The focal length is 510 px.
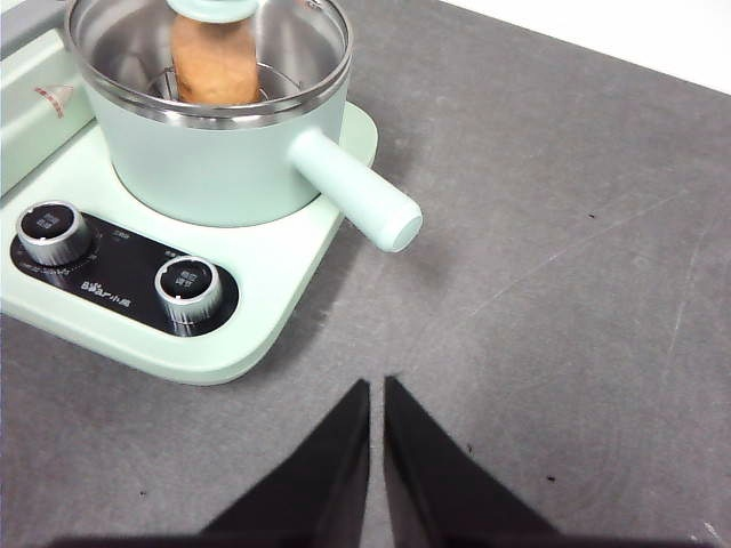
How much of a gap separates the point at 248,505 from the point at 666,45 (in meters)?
0.716

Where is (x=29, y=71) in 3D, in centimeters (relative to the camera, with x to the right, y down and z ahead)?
(-21.2, -12.4, 31.6)

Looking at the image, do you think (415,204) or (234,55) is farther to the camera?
(234,55)

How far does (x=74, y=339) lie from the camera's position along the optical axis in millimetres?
287

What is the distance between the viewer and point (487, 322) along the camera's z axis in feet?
1.260

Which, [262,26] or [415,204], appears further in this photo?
[262,26]

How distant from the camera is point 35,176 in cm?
33.1

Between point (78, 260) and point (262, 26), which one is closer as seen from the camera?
point (78, 260)

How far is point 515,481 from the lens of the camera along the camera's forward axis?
1.048ft

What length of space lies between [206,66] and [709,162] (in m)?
0.507

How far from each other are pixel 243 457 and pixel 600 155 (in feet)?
1.423

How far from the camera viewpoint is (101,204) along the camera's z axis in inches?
12.87

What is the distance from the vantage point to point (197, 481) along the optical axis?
0.293 meters

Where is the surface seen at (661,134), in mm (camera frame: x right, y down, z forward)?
(308, -148, 555)

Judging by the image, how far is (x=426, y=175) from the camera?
46.6cm

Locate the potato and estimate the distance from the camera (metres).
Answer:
(214, 59), 0.296 metres

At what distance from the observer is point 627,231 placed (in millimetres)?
460

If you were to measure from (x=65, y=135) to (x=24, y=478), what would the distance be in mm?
215
